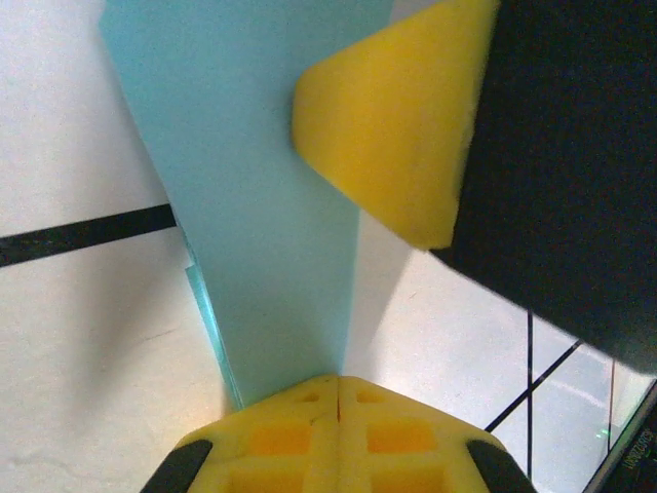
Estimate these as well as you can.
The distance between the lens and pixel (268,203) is three inches.
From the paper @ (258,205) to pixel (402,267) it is two inches.
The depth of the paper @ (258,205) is three inches.
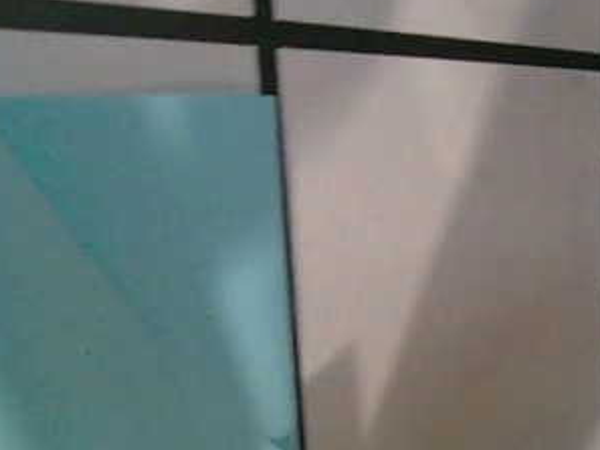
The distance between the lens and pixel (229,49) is four inches.
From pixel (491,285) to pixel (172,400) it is three inches.
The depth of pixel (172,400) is four inches.
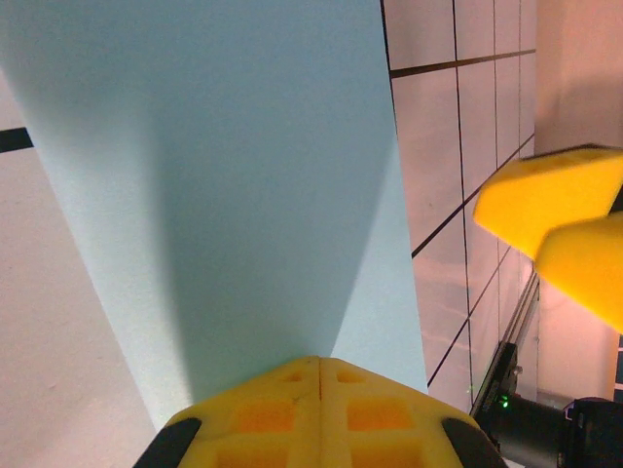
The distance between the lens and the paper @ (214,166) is four inches.
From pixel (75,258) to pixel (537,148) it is twenty-five inches.
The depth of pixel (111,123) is three inches.
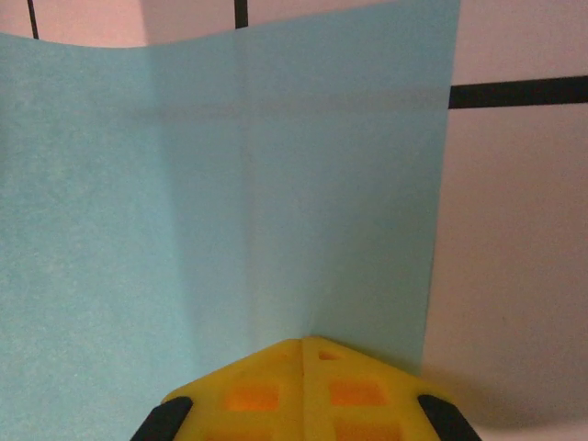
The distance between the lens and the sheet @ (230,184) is four inches.
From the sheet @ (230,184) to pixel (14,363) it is nine inches.
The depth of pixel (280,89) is three inches.
